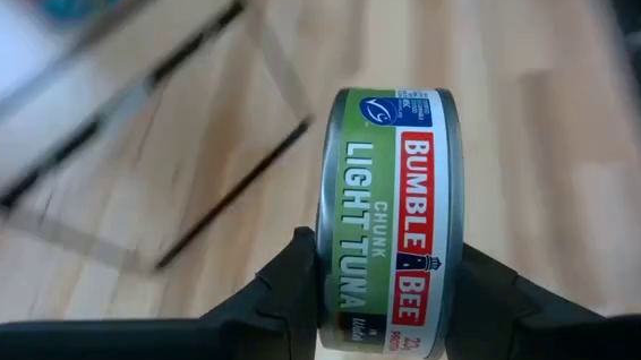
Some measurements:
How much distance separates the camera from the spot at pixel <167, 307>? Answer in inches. Approximately 12.5 in.
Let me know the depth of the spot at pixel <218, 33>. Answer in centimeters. 24.7 cm or so.
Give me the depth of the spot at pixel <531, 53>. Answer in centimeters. That's 34.0 cm.
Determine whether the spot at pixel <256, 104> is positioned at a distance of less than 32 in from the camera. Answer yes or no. yes
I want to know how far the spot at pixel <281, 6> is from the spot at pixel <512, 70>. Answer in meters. Just about 0.290 m.
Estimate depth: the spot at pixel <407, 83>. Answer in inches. Roughly 14.3 in.
